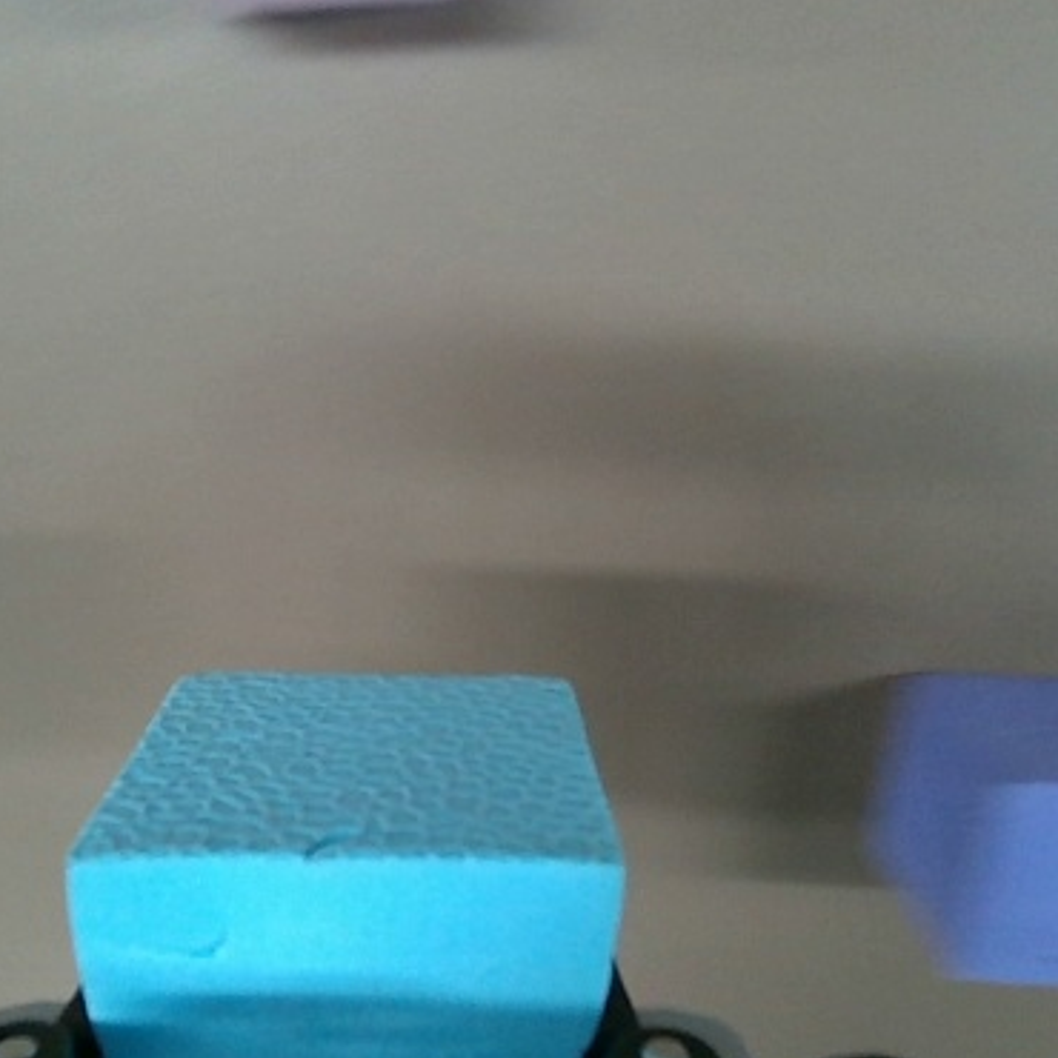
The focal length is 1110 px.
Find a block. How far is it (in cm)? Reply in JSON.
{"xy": [347, 882], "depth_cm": 11.3}
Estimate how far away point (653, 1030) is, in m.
0.118
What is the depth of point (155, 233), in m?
0.287
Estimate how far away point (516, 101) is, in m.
0.272
